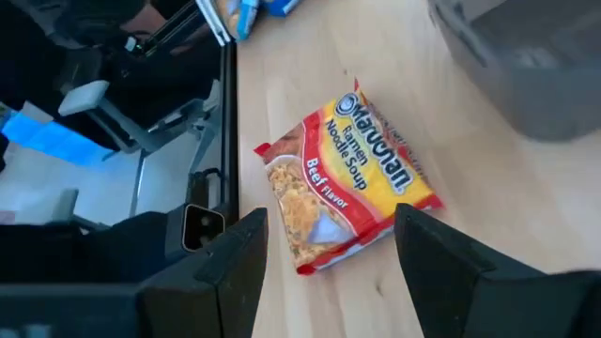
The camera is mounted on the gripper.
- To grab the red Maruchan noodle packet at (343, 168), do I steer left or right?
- Right
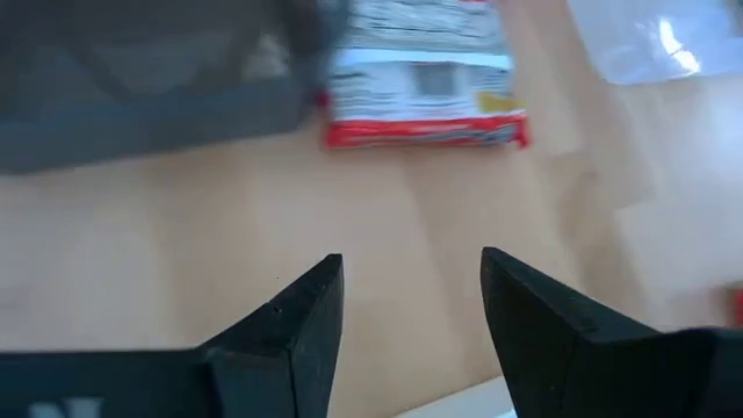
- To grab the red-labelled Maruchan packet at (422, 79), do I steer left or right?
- Right
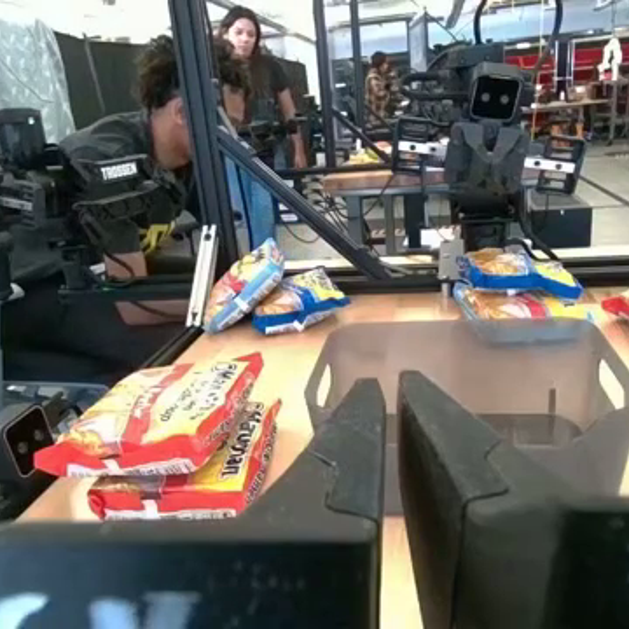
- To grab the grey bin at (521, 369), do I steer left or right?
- Right
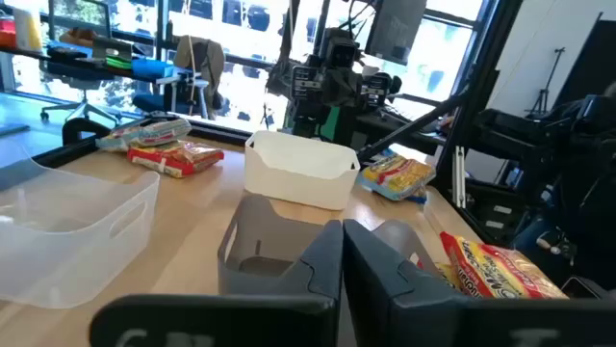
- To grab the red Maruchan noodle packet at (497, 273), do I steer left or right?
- Right
